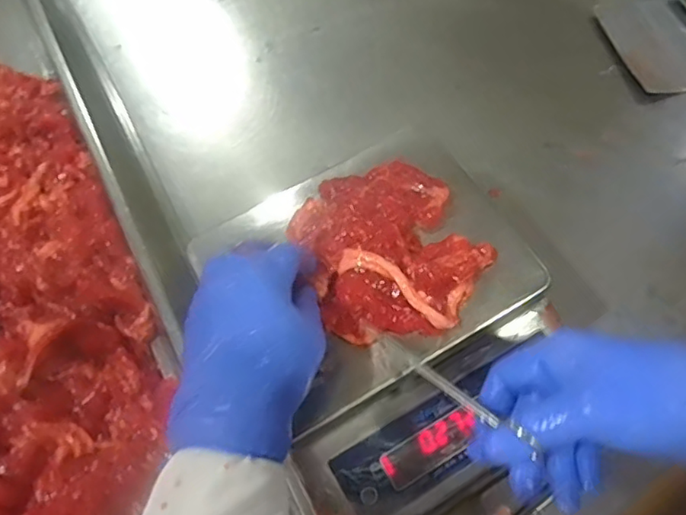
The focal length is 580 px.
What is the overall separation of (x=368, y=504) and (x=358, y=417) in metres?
0.06

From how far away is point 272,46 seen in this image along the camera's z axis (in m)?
0.77

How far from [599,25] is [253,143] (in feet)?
1.46

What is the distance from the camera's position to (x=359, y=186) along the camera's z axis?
1.487 ft

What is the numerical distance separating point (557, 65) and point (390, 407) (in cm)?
48.6

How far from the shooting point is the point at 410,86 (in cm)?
71.6

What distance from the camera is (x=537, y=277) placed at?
16.08 inches

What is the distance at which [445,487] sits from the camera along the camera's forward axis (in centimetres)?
42.6

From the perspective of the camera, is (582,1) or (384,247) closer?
(384,247)

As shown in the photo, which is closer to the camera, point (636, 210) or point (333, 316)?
point (333, 316)

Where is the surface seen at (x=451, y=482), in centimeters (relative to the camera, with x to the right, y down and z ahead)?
(8.1, 16.7, 42.7)

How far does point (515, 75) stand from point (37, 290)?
56.5 cm

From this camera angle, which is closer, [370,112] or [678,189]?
[678,189]

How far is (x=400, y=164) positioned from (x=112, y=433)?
12.98 inches

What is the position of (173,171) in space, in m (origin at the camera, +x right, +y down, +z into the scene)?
(-0.190, -0.098, 0.676)

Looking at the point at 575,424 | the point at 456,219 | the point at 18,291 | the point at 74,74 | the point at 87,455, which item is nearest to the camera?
the point at 575,424

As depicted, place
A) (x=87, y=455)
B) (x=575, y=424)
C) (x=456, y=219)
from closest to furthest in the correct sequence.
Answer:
(x=575, y=424) → (x=456, y=219) → (x=87, y=455)

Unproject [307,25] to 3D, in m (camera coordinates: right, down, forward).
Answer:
(-0.046, -0.306, 0.770)

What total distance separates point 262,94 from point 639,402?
58.8 cm

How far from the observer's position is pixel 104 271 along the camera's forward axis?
0.56 m

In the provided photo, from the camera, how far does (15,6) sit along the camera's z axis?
0.82 m

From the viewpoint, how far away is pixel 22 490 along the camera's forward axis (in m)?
0.47

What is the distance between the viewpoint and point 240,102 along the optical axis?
2.395ft
